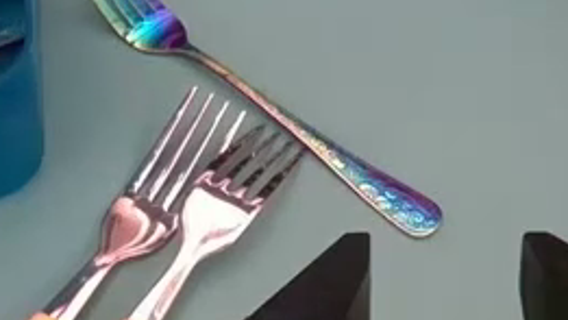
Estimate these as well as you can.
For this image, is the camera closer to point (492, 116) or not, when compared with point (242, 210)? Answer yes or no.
No
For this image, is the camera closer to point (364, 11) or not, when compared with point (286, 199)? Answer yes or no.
No
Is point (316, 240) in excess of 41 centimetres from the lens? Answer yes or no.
No
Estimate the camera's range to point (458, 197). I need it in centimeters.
About 26.7 centimetres
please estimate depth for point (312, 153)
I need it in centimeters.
About 27.2 centimetres
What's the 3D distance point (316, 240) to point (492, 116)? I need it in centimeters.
About 9.8 centimetres
